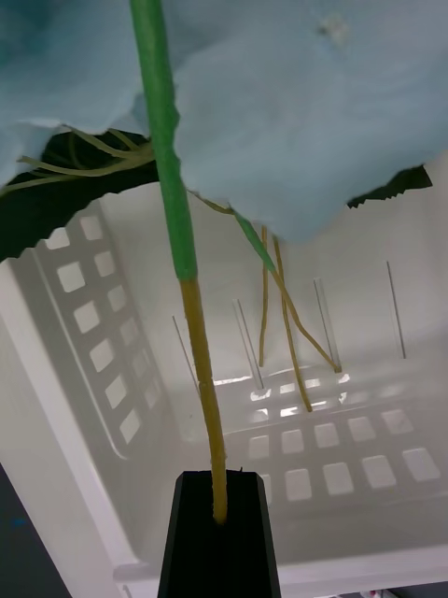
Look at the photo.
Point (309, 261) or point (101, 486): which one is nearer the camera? Point (101, 486)
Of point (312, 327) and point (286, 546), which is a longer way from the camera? Point (312, 327)
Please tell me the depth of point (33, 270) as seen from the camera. Approx. 0.188 meters
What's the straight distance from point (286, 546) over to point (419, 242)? Approx. 0.206 meters
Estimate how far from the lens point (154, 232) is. Approx. 0.265 meters
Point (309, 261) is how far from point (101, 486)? Approx. 0.192 meters
